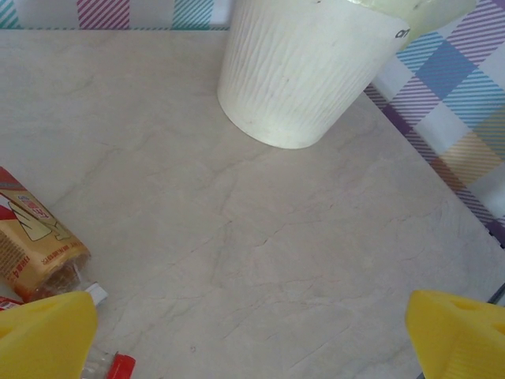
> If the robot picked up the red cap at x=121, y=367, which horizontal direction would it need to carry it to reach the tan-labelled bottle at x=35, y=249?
left
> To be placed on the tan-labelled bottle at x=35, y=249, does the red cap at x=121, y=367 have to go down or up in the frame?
up
